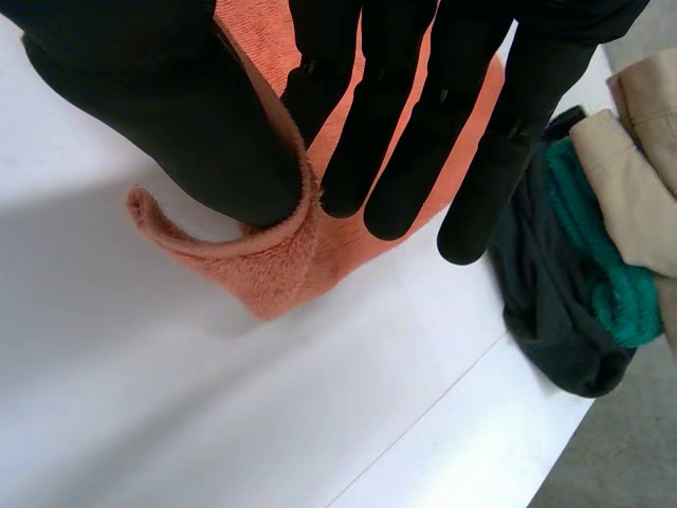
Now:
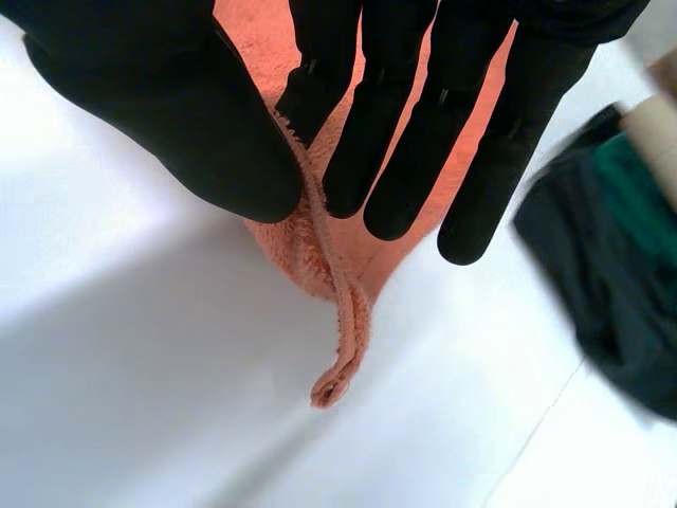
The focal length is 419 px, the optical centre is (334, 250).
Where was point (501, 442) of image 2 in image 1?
[423, 391]
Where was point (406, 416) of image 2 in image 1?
[343, 358]
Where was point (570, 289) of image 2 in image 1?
[505, 269]
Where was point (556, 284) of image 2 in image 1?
[495, 263]
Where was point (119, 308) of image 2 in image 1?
[92, 225]
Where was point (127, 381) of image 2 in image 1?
[94, 292]
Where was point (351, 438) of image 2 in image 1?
[292, 370]
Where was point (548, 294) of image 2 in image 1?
[486, 271]
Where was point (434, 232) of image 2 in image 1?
hidden
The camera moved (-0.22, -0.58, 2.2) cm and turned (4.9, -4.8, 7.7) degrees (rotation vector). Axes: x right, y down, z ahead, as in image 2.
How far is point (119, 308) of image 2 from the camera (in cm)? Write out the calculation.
In image 1: (92, 225)
Lens distortion: small
With the camera's turn undone = (92, 225) rotated by (-4.9, 4.8, -7.7) degrees = (138, 290)
Shift in x = 138 - 119 = 19 px
Pixels from centre = 138 - 334 = -196 px
Depth = (focal length * move right - pixels from centre * move ahead) / shift = (419 * (-0.22) - (-196) * 2.2) / 19 = (-92.18 - (-431.2)) / 19 = 339.02 / 19 = 17.8 cm
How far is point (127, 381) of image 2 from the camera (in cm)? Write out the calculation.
In image 1: (94, 292)
Lens distortion: small
With the camera's turn undone = (94, 292) rotated by (-4.9, 4.8, -7.7) degrees = (145, 355)
Shift in y = 355 - 381 = -26 px
Pixels from centre = 355 - 250 = 105 px
Depth = (focal length * move down - pixels from centre * move ahead) / shift = (419 * (-0.58) - 105 * 2.2) / (-26) = (-243.02 - 231) / (-26) = -474.02 / (-26) = 18.2 cm
